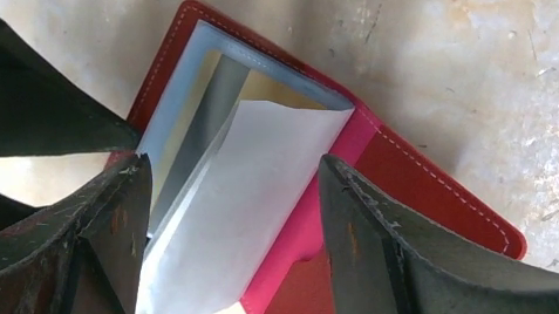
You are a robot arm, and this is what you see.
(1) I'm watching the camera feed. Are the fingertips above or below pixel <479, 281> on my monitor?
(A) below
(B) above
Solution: B
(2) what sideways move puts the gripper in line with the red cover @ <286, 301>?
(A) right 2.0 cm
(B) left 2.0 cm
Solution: A
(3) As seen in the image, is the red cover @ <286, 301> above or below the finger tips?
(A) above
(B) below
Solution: B
